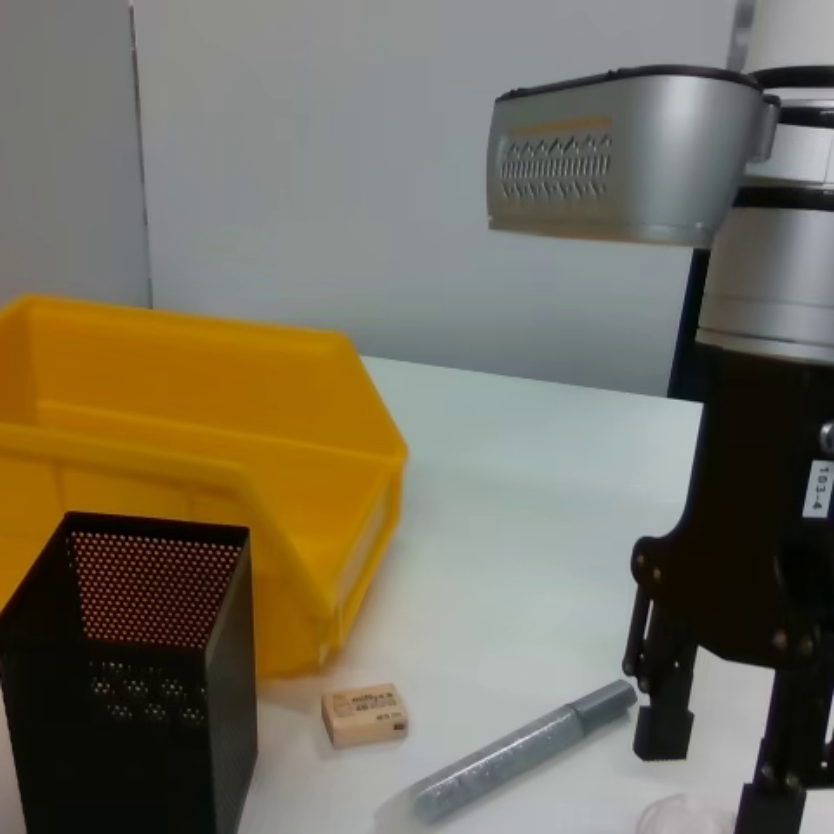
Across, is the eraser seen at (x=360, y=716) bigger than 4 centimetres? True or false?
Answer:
False
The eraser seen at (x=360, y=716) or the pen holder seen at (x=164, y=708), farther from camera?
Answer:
eraser
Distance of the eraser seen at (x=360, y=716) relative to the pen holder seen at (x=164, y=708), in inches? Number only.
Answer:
4.9
